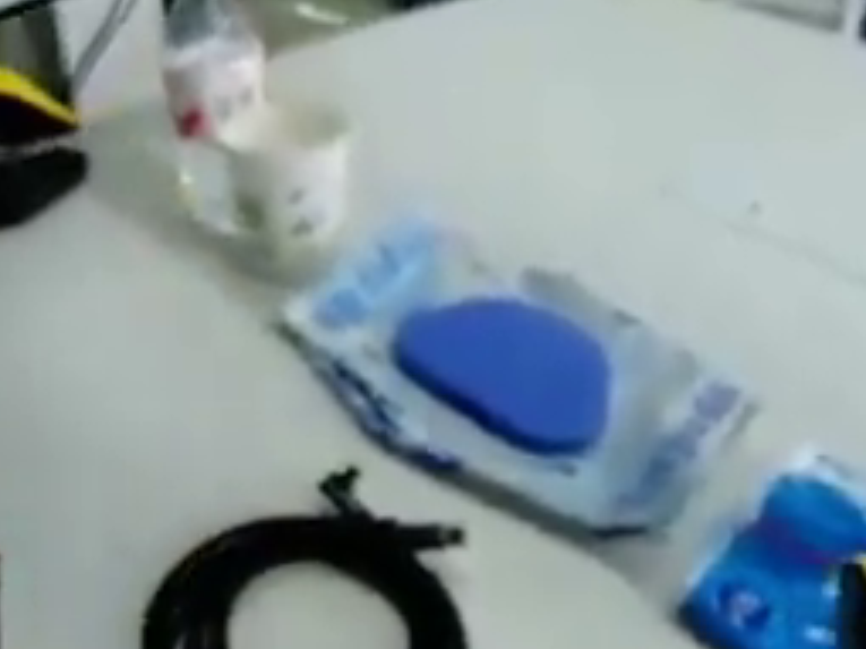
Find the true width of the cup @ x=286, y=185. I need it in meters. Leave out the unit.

0.064

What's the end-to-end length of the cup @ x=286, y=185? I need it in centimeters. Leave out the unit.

9.6

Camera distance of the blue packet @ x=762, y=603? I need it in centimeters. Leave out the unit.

20.8

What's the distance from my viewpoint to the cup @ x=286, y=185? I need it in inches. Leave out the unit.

14.3

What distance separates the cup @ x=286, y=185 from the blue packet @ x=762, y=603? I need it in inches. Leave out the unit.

11.4

